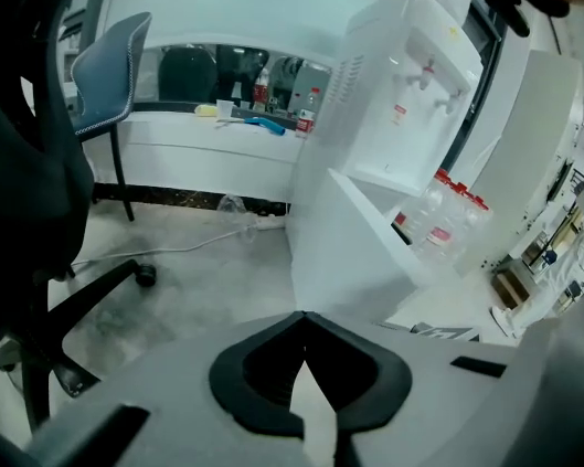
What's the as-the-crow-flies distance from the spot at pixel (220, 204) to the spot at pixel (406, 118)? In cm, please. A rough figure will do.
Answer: 67
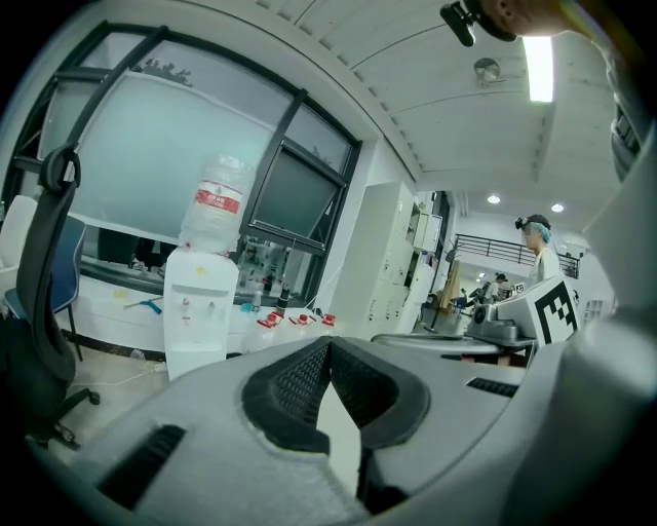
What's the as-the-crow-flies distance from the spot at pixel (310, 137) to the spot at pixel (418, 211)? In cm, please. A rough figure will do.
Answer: 144
